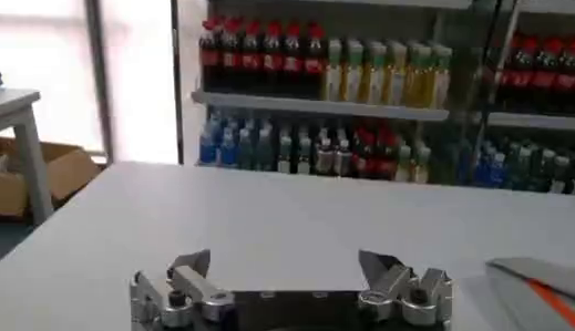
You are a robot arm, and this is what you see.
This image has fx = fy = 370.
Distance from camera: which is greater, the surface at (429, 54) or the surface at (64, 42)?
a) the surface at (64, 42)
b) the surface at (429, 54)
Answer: a
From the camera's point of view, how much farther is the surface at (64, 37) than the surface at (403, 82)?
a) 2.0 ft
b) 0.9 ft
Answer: a
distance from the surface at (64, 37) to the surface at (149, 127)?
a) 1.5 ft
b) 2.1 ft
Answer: b
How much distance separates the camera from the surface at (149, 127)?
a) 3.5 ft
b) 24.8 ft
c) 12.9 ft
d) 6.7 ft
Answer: d
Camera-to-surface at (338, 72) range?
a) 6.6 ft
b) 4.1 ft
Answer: b
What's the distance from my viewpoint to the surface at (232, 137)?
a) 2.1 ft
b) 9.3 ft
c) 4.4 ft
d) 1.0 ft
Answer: c
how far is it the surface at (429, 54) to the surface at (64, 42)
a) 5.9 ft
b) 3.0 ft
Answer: a
